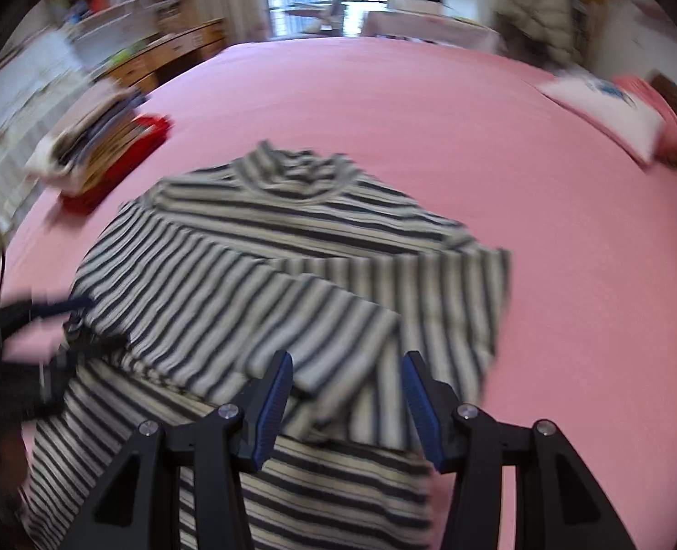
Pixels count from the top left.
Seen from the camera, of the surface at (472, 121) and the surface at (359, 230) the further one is the surface at (472, 121).
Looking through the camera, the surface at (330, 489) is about 0.143 m away.
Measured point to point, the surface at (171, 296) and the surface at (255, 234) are 0.102 m apart.
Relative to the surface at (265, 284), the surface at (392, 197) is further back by 0.042 m.
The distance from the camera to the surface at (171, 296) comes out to 0.226 m.
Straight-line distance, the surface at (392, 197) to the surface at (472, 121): 0.285 m.
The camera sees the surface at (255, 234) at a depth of 0.265 m.
